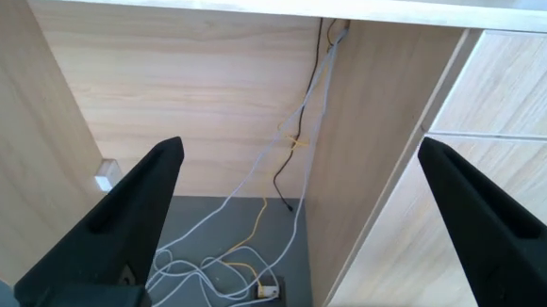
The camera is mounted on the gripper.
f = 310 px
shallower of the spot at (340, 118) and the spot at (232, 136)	spot at (340, 118)
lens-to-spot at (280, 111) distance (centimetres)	98
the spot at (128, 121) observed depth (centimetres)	102
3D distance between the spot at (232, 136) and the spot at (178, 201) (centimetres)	40
